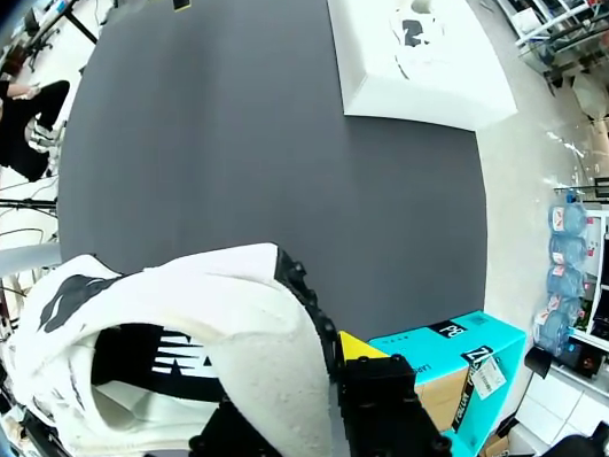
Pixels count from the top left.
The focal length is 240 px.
Range to pixel (150, 114)? Measure in inches.
=> ~14.3 inches.
What's the depth of pixel (385, 269) in this frame? Measure in inches.
=> ~15.8 inches.
Need depth of pixel (302, 358) from the camera. Measure in inches.
=> ~2.7 inches.
How far into the scene is pixel (321, 284), counting from the camera? Measure in inches.
=> ~15.5 inches.
is pixel (249, 378) nearer to camera compared to pixel (481, 110)
=> Yep.
What is the distance between pixel (385, 269) and pixel (321, 284), measured point to point? Measure in inches.
=> ~4.6 inches.
what is distance of pixel (126, 152) to the camera
Measure in inches.
=> ~14.2 inches.
